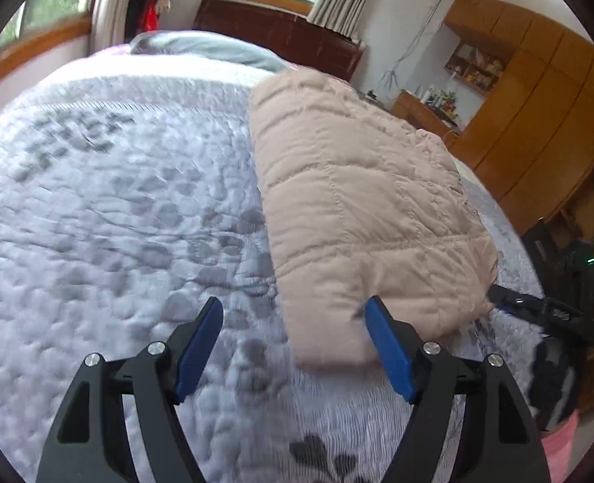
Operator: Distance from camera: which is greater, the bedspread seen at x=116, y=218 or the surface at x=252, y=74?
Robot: the surface at x=252, y=74
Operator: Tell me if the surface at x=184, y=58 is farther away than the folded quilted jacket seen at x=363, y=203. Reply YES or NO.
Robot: YES
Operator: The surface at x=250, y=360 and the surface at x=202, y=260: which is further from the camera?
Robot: the surface at x=202, y=260
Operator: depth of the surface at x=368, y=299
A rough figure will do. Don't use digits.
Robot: four inches
